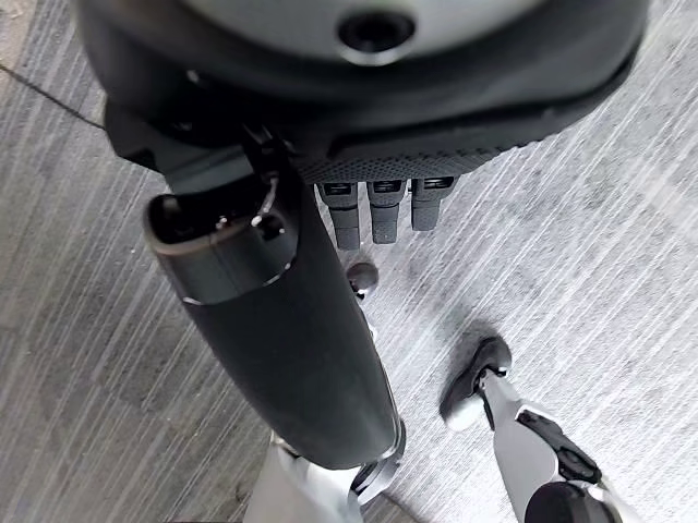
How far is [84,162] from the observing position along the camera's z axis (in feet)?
1.954

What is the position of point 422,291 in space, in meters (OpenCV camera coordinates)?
(0.142, 0.034, 0.616)

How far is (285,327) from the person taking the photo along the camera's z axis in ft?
0.237

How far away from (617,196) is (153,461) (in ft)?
3.376

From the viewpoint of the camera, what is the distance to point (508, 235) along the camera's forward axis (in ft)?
1.935

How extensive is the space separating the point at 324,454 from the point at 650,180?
2.395 feet

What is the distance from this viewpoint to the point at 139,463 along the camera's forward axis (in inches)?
27.62

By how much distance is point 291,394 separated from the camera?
0.276 ft

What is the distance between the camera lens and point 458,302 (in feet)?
2.023

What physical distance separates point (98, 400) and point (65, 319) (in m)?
0.177

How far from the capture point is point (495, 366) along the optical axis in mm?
574

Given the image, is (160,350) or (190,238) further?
(160,350)

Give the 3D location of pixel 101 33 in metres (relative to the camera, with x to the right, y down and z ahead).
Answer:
(-0.032, -0.032, 0.043)

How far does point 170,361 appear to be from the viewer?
0.656 m

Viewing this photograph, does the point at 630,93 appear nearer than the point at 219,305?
No

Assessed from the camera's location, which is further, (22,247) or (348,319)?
(22,247)

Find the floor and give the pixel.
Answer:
(611, 218)

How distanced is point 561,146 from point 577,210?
0.374 feet
